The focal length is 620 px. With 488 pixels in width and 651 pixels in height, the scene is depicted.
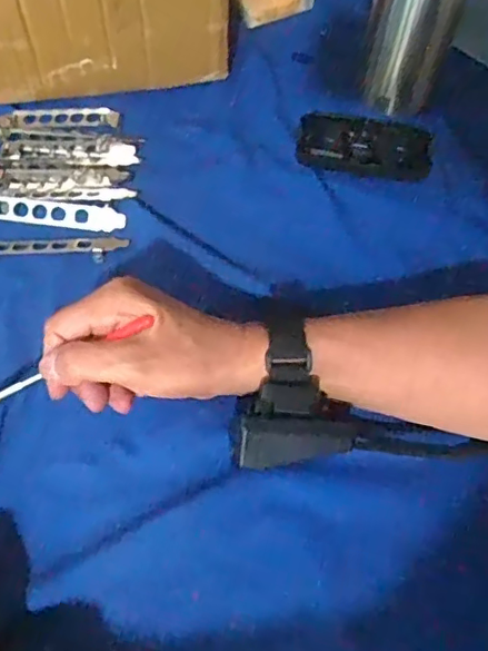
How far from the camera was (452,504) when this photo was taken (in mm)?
399

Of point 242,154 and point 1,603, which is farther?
point 242,154

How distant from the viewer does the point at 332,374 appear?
39.1cm

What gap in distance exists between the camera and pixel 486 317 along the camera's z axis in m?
0.386

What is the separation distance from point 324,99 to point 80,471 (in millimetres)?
396

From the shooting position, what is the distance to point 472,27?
0.615 metres

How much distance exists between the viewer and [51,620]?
362 millimetres

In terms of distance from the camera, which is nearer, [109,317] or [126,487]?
[109,317]

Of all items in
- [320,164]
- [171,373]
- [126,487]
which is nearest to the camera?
[171,373]

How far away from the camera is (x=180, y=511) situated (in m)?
0.394

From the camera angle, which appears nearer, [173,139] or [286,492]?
[286,492]

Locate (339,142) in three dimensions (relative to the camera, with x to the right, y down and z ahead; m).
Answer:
(0.082, -0.157, 0.528)

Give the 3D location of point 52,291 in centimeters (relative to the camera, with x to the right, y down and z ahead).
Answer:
(-14.8, -2.7, 47.3)

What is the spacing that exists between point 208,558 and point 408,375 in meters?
0.161

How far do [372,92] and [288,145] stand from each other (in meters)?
0.105

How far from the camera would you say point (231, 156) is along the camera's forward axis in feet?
1.758

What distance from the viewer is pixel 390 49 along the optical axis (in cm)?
53.0

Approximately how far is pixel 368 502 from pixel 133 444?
0.495 feet

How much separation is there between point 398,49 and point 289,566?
413mm

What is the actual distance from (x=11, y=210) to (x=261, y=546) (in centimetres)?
32.0

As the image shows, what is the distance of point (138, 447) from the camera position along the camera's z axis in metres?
0.412

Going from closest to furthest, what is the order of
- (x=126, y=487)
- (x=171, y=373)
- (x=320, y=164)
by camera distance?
(x=171, y=373) < (x=126, y=487) < (x=320, y=164)

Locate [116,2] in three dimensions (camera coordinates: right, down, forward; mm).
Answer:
(-104, -261, 478)
